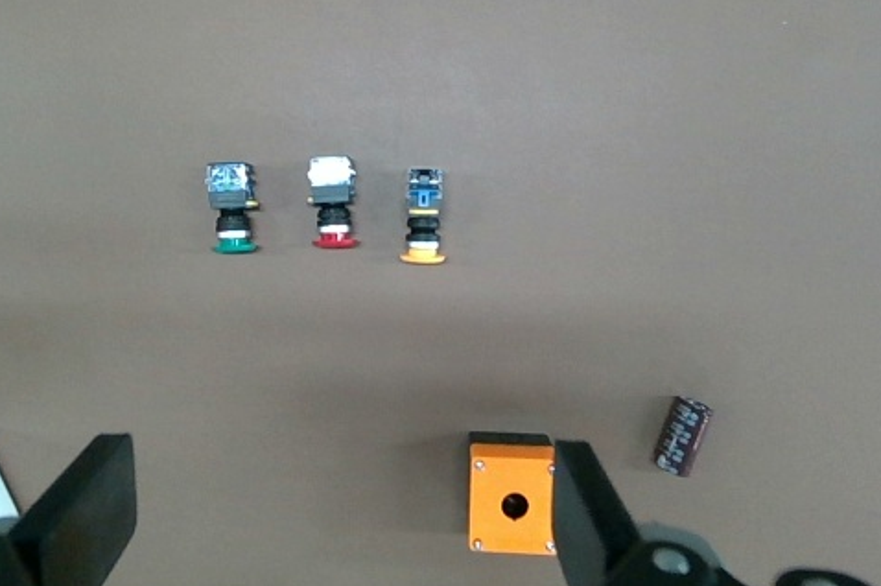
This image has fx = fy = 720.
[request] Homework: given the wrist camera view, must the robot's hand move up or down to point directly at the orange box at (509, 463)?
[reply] Down.
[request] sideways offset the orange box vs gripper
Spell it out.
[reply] Right eleven centimetres.
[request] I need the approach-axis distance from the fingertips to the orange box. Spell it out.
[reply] Thirty-nine centimetres.
